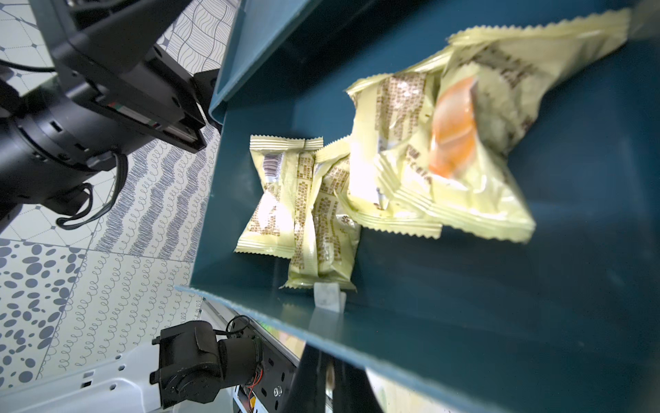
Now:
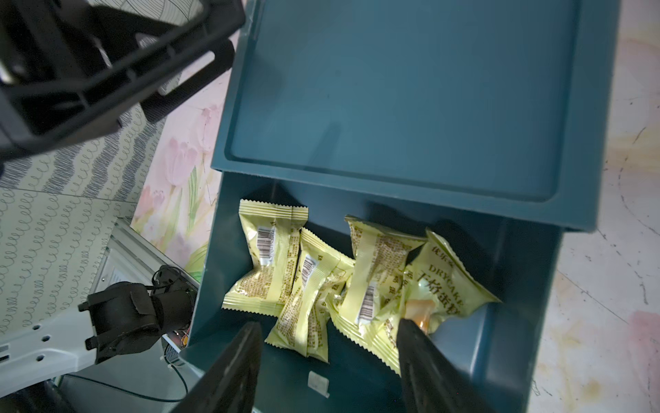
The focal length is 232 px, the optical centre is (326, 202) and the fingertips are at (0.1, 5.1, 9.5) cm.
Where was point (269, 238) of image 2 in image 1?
[277, 159]
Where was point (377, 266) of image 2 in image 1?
[389, 119]
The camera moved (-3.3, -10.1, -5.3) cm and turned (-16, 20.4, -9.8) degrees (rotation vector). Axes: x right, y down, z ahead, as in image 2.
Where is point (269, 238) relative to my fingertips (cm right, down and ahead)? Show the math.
Match in image 1: (277, 159)
Lens distortion: small
Corrected for the turn = (277, 159) rotated by (16, -20.4, 9.8) degrees = (185, 53)
Disparity in y = 53 − 238 = -185 px
Pixels from centre = 53 − 202 = -149 px
Depth = (focal length × move down − pixels from centre × move ahead) ÷ disparity = (232 × (-10.1) − (-149) × (-5.3)) ÷ (-185) = (-2343.2 − 789.7) ÷ (-185) = -3132.9 ÷ (-185) = 16.9 cm
Right of the camera ≈ -4.1 cm
Down from the camera ≈ 2.4 cm
Offset = (right, down, depth) − fingertips = (-4.1, 2.4, 16.9) − (0.1, 5.1, 9.5) = (-4.2, -2.7, 7.4) cm
Between the fingers? no
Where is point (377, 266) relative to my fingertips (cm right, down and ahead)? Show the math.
Match in image 1: (389, 119)
Lens distortion: small
Corrected for the turn = (389, 119) rotated by (16, -20.4, 9.8) degrees = (328, 48)
Disparity in y = 48 − 266 = -218 px
Pixels from centre = 48 − 202 = -154 px
Depth = (focal length × move down − pixels from centre × move ahead) ÷ disparity = (232 × (-10.1) − (-154) × (-5.3)) ÷ (-218) = (-2343.2 − 816.2) ÷ (-218) = -3159.4 ÷ (-218) = 14.5 cm
Right of the camera ≈ 3.2 cm
Down from the camera ≈ 3.7 cm
Offset = (right, down, depth) − fingertips = (3.2, 3.7, 14.5) − (0.1, 5.1, 9.5) = (3.1, -1.4, 5.0) cm
Between the fingers? no
